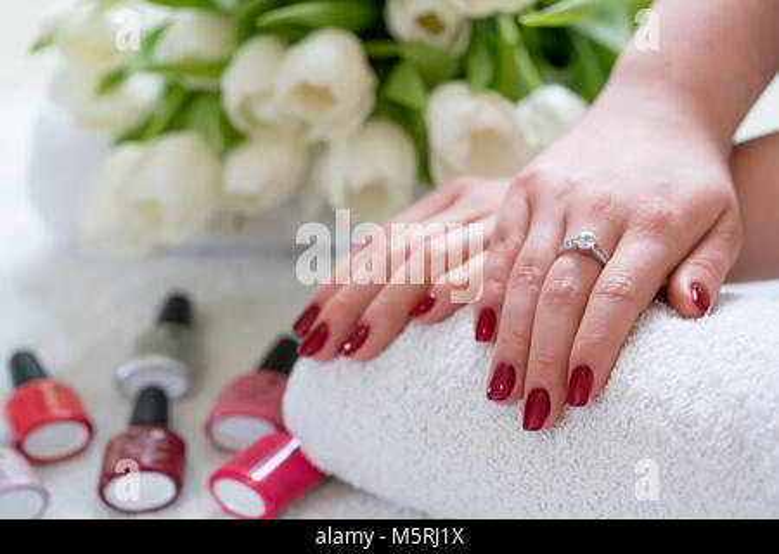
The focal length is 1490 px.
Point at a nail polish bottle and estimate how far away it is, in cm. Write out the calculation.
Location: (144, 459)
Edge pixels: (130, 513), (160, 388)
Size in pixels = sqrt((160 - 130)^2 + (513 - 388)^2) = 129 px
Physical size: about 5.8 cm
Distance = focal length * physical size / size in pixels = 1490 * 5.8 / 129 = 67.0 cm
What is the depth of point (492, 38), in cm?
81.5
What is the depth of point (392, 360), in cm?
64.1
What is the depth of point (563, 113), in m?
0.785
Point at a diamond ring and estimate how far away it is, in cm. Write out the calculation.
Location: (585, 246)
Edge pixels: (563, 243), (608, 255)
Size in pixels = sqrt((608 - 563)^2 + (255 - 243)^2) = 47 px
Physical size: about 1.9 cm
Distance = focal length * physical size / size in pixels = 1490 * 1.9 / 47 = 60.2 cm
